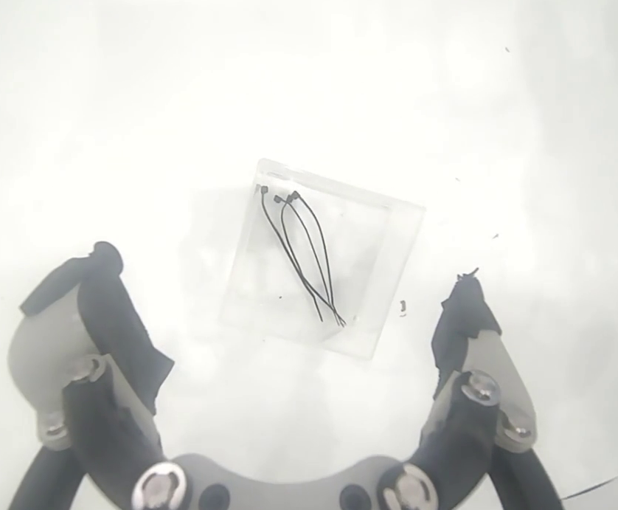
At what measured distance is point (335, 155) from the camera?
0.210m

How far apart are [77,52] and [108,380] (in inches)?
8.04

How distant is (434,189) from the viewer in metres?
0.220

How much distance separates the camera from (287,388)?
234mm

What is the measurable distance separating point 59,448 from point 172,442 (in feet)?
0.625

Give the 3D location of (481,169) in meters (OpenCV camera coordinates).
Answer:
(0.109, -0.054, 0.221)

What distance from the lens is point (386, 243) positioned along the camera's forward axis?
0.222 metres

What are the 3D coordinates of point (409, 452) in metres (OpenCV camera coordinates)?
(0.076, 0.152, 0.252)

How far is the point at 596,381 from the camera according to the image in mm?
254

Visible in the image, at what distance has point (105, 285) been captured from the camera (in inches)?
3.92

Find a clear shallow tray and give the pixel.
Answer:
(385, 231)

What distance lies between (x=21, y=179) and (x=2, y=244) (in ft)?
0.147

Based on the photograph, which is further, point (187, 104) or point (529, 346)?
point (529, 346)

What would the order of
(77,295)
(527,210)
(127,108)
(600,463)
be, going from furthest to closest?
1. (600,463)
2. (527,210)
3. (127,108)
4. (77,295)

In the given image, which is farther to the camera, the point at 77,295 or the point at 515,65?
the point at 515,65

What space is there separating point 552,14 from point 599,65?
0.141ft

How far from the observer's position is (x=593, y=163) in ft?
0.743

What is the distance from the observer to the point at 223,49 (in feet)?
0.638
